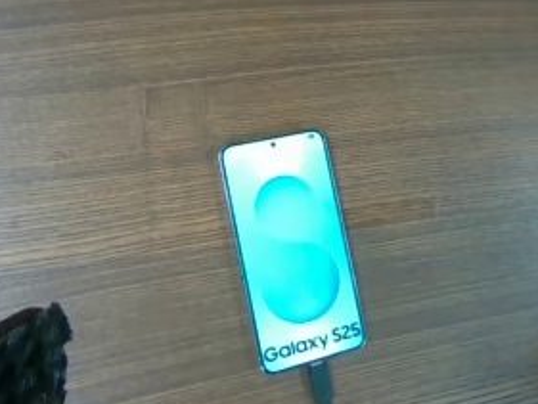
width across the phone = 7 centimeters
the phone actual length = 14 centimeters
